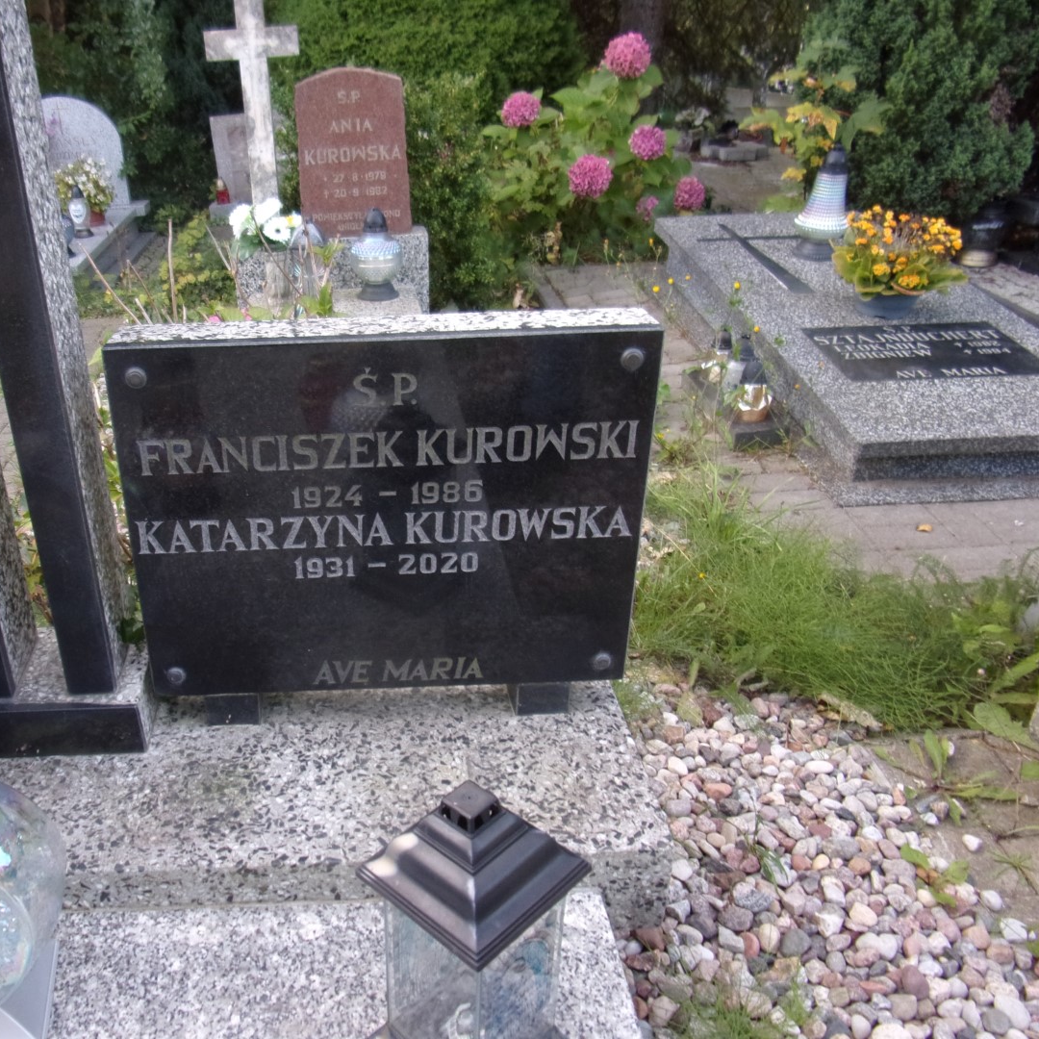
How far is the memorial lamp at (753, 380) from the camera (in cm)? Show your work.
Edge pixels: (747, 338), (741, 422)
Real size ≈ 22.7 cm
Size in the image = √((747 − 741)² + (422 − 338)²) = 84 px
Focal length ≈ 960 px
Depth = focal length × real size / size in the image = 960 × 22.7 / 84 = 259.4 cm
